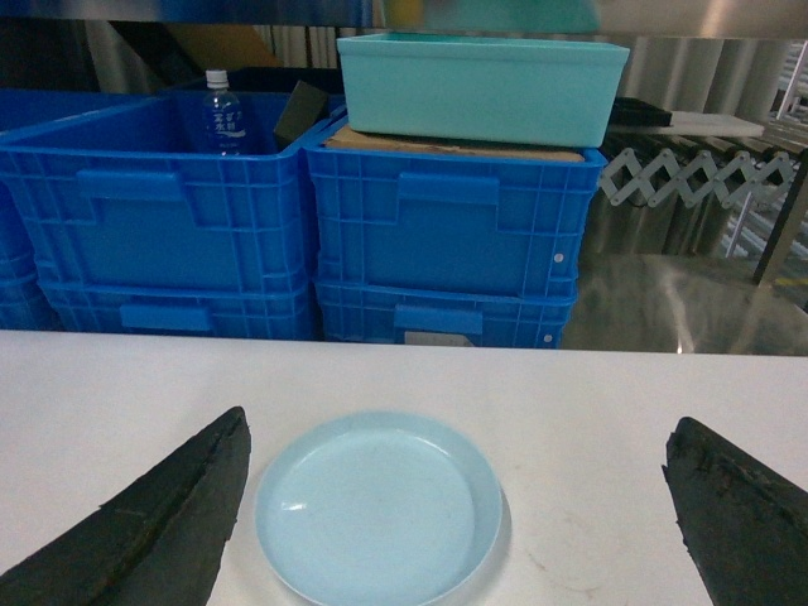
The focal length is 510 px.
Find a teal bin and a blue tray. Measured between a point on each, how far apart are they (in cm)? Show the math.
Teal bin: pixel (480, 86), depth ≈ 54.7 cm
Blue tray: pixel (380, 509), depth ≈ 38.6 cm
Difference in the image plane ≈ 40.9 cm
Depth difference = 54.7 - 38.6 = 16.1 cm
Distance = sqrt(difference in the image plane^2 + depth difference^2) = sqrt(40.9^2 + 16.1^2) = 44.0 cm
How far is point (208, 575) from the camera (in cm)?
8.6
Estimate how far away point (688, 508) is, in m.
0.092
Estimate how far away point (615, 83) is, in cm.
52.6
